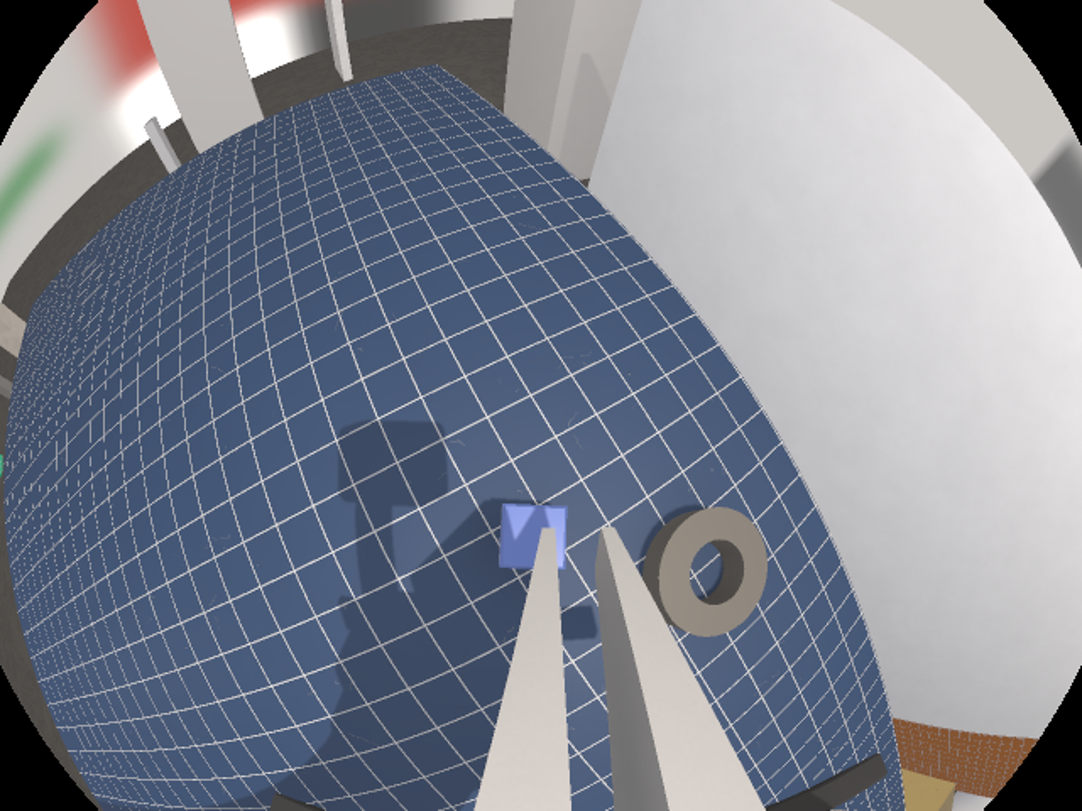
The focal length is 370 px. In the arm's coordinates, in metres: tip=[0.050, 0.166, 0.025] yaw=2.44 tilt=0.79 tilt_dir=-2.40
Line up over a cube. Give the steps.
Cube: at (528, 533)
Spot straight below the gripper: (549, 545)
Error right in the picture ~ -0.008 m
Error up in the picture ~ 0.005 m
Picture right, in the arm's axes = (cos(yaw), sin(yaw)) = (cos(2.44), sin(2.44)) = (-0.764, 0.645)
Picture up, in the arm's axes = (-sin(yaw), cos(yaw)) = (-0.645, -0.764)
Move = error right * picture right + error up * picture up = -0.008 * (-0.764, 0.645) + 0.005 * (-0.645, -0.764) = (0.003, -0.009) m
Target = tip + move = (0.050, 0.166) + (0.003, -0.009) = (0.053, 0.157) m
Distance to move = sqrt(0.003**2 + (-0.009)**2) = 0.009 m
Lined up before moving (within 0.02 m)? 0.009 < 0.02, so yes
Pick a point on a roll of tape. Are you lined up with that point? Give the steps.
Roll of tape: at (734, 580)
Spot straight below the gripper: (549, 545)
Error right in the picture ~ 0.097 m
Error up in the picture ~ -0.024 m
Picture right, in the arm's axes = (cos(yaw), sin(yaw)) = (cos(2.44), sin(2.44)) = (-0.764, 0.645)
Picture up, in the arm's axes = (-sin(yaw), cos(yaw)) = (-0.645, -0.764)
Move = error right * picture right + error up * picture up = 0.097 * (-0.764, 0.645) + (-0.024) * (-0.645, -0.764) = (-0.059, 0.081) m
Target = tip + move = (0.050, 0.166) + (-0.059, 0.081) = (-0.009, 0.247) m
Distance to move = sqrt((-0.059)**2 + 0.081**2) = 0.100 m
Lined up (within 0.02 m)? 0.100 >= 0.02, so no
